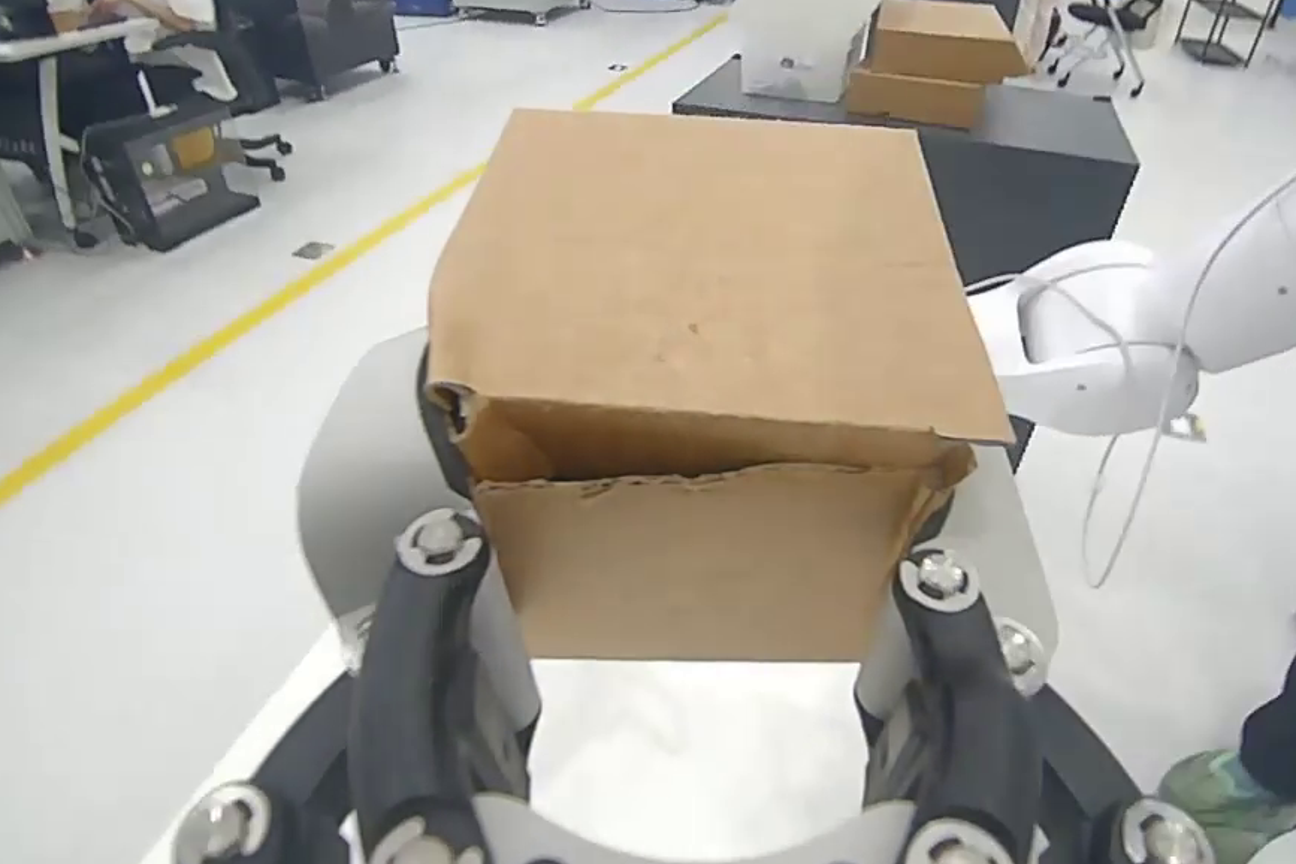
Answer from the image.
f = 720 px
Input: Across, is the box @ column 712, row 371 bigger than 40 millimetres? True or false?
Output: True.
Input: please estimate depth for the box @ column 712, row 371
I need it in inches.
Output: 3.9
